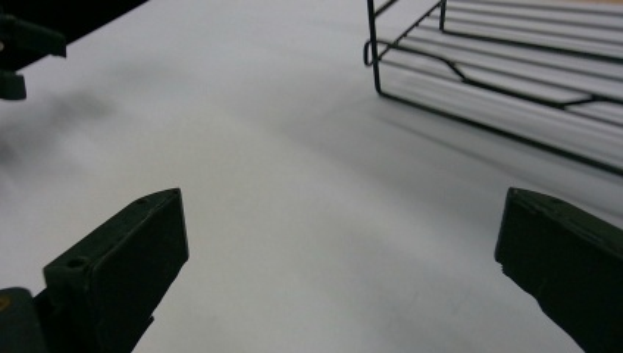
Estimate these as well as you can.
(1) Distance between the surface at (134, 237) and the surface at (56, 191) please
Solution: 0.277 m
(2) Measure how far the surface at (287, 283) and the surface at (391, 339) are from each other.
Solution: 0.062 m
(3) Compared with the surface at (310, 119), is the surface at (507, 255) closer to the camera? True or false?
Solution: true
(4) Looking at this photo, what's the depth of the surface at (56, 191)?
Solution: 0.276 m
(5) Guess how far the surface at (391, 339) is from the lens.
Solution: 0.151 m
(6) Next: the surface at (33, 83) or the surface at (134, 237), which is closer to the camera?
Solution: the surface at (134, 237)
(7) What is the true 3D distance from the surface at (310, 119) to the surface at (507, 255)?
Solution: 0.199 m
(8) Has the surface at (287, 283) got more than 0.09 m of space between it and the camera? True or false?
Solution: true
